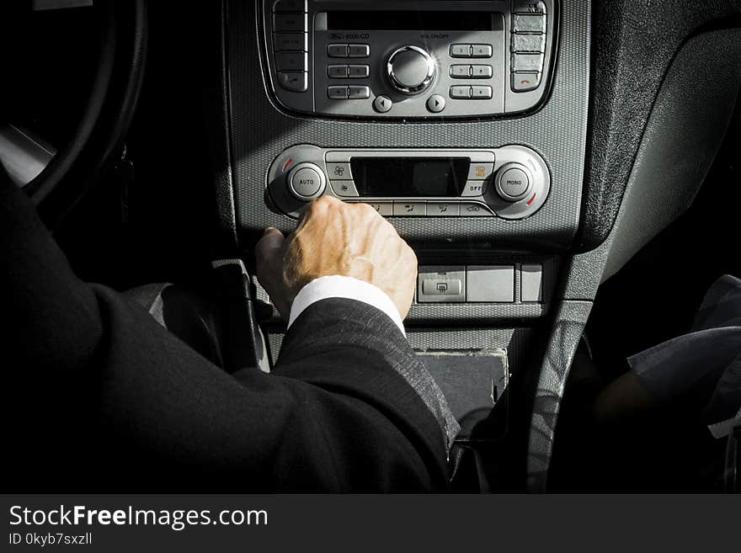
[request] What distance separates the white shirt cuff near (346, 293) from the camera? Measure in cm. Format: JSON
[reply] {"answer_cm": 81.3}
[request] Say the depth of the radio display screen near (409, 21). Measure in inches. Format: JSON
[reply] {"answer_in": 35.3}
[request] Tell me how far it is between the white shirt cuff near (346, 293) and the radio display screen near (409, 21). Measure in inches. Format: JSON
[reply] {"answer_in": 9.1}
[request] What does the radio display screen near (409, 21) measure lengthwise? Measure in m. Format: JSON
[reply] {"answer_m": 0.130}
